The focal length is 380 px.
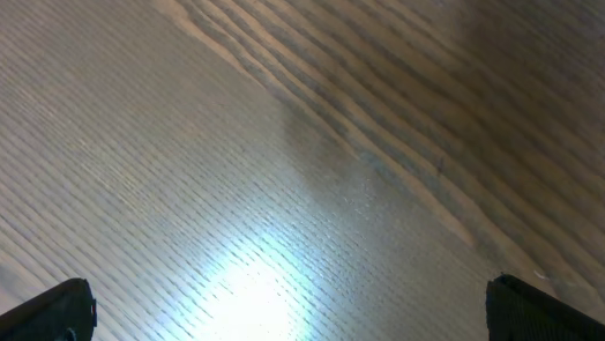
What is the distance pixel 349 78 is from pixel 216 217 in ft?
0.35

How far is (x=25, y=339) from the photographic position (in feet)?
0.23

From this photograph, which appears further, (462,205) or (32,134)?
(32,134)

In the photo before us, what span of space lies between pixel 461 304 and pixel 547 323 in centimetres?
14.7

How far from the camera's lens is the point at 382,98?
0.20m

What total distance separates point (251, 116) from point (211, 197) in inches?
2.02

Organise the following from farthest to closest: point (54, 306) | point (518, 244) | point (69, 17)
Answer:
point (69, 17) → point (518, 244) → point (54, 306)

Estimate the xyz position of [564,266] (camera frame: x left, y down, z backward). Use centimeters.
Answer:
(-13.7, 5.0, -19.5)

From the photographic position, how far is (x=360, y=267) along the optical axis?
20.7 centimetres

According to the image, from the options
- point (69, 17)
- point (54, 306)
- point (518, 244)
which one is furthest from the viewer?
point (69, 17)

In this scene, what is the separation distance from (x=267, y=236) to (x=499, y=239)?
12.5 cm

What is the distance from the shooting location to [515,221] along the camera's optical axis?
19.7 centimetres

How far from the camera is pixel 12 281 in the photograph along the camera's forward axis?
23.2cm

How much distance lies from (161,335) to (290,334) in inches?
3.04

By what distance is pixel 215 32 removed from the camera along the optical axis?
21.0 cm

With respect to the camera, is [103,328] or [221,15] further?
[221,15]

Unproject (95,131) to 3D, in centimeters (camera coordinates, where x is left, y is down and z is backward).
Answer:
(12.3, -2.3, -22.1)

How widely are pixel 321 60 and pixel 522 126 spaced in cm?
11.2

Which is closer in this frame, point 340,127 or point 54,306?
point 54,306

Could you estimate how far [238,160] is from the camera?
0.696 ft

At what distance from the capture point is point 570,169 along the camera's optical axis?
7.56 inches

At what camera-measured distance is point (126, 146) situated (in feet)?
0.72

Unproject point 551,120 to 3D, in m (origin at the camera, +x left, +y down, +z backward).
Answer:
(-0.129, -0.026, -0.192)
